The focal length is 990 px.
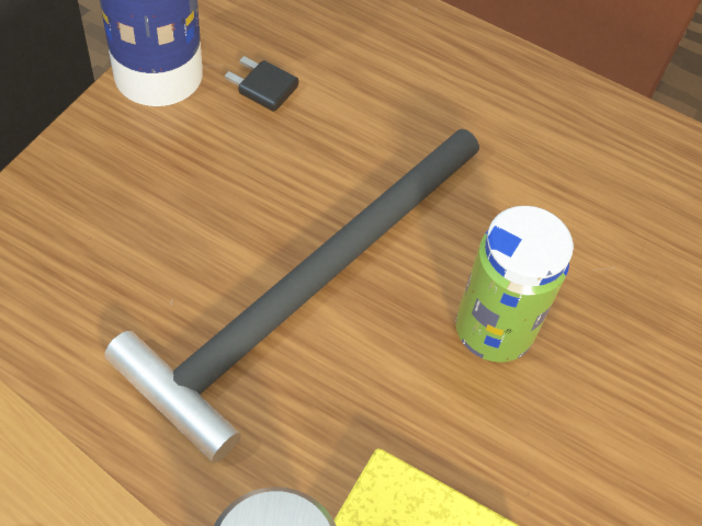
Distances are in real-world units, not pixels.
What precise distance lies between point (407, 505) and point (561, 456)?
127mm

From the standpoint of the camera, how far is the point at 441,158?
80.0cm

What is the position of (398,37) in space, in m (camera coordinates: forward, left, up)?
(0.904, -0.043, 0.205)

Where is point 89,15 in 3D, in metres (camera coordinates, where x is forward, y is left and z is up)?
(2.157, 0.569, 0.538)

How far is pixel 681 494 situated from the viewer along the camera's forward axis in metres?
0.689

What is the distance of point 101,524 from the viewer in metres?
0.647

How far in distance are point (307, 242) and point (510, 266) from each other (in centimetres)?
20.0

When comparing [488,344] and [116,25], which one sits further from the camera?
[116,25]

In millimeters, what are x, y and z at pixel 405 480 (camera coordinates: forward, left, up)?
(649, -35, -142)

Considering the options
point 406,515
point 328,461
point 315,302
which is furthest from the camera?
point 315,302

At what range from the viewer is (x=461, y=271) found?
774 mm

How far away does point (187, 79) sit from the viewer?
83.1 cm

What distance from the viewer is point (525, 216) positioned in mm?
653

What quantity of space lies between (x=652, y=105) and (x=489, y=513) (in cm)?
42.5

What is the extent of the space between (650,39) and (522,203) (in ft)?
2.955

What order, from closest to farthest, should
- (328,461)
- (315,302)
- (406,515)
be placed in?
(406,515), (328,461), (315,302)

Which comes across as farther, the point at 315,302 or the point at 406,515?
the point at 315,302

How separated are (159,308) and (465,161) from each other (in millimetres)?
275

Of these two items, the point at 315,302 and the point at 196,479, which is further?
the point at 315,302

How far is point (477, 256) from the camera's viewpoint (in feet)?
2.184

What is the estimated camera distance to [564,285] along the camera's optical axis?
774mm

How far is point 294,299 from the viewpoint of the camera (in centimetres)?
72.5

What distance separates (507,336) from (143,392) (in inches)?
10.06
